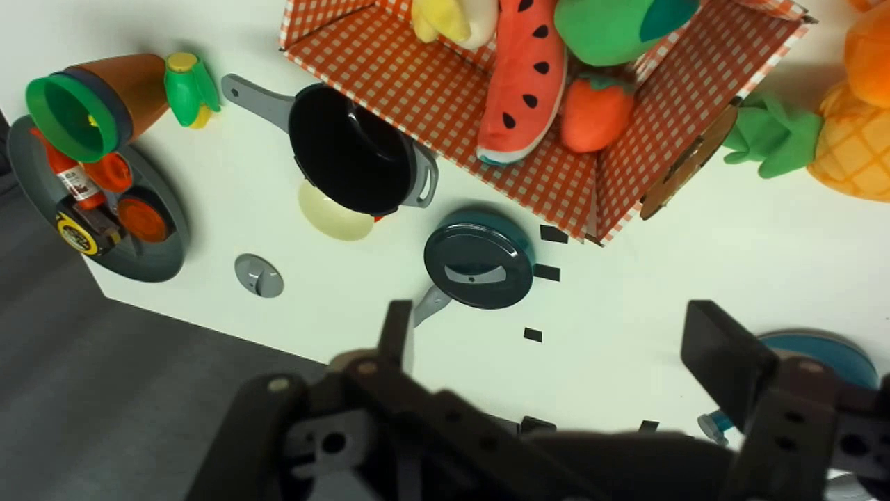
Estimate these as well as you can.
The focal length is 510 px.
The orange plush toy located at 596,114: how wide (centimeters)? ~4.8 cm
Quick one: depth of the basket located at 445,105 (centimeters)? ~38.5 cm
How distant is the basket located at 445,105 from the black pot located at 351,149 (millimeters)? ~124 mm
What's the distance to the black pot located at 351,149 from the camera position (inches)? ~18.6 in
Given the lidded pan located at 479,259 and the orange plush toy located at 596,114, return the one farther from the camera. The lidded pan
